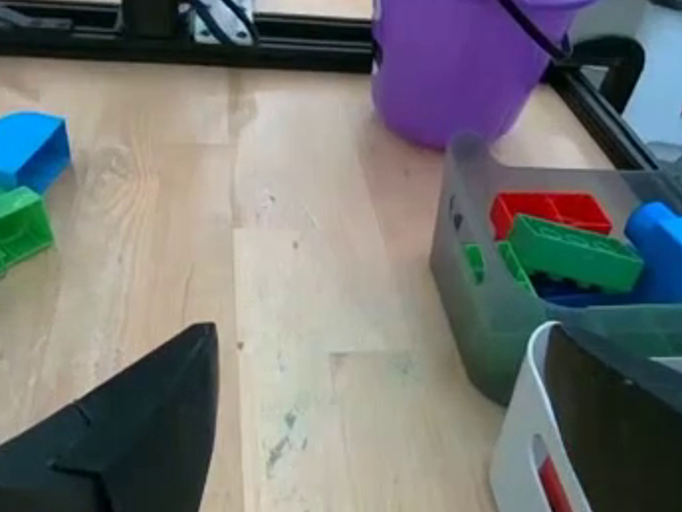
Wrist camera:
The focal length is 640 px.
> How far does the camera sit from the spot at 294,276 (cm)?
Roughly 36.8 centimeters.
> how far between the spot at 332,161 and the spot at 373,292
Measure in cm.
Around 12.7 centimeters.
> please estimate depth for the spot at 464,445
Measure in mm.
That's 302 millimeters.
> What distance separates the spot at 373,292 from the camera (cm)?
The depth is 36.8 centimeters.
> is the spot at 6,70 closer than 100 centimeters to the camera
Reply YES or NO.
YES.
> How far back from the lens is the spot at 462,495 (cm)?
Depth: 28.3 centimeters.
